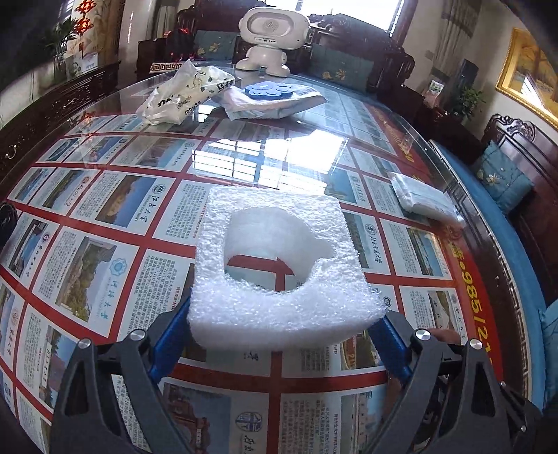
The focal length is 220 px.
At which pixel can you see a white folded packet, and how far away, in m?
(425,203), 0.232 m

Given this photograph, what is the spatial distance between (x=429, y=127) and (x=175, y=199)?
153.9 centimetres

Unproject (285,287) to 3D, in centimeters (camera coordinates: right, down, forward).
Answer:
(0.3, 3.7, 14.4)

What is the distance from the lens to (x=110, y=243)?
12.7 centimetres

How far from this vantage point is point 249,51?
601 millimetres

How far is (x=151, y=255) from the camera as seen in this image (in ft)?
0.435

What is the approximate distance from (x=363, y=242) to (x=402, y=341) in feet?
0.426

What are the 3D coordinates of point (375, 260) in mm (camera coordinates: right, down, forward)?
(85, 25, 177)

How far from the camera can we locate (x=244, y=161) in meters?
0.224

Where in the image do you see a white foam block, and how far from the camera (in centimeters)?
(279,269), 15.1 centimeters

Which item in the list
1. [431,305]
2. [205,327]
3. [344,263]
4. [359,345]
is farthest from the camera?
[431,305]

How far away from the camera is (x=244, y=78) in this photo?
0.530m

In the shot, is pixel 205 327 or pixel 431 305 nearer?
pixel 205 327

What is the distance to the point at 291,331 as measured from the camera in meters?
0.076

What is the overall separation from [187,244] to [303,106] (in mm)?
319

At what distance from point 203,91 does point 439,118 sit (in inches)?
56.27

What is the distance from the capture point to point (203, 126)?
0.264 m

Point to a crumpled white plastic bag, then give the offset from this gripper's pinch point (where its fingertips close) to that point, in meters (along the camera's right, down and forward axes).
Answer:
[181,94], offset (-0.137, -0.228, 0.101)

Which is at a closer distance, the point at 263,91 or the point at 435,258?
the point at 435,258

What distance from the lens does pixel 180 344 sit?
7.9 cm

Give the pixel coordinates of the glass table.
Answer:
[105,210]
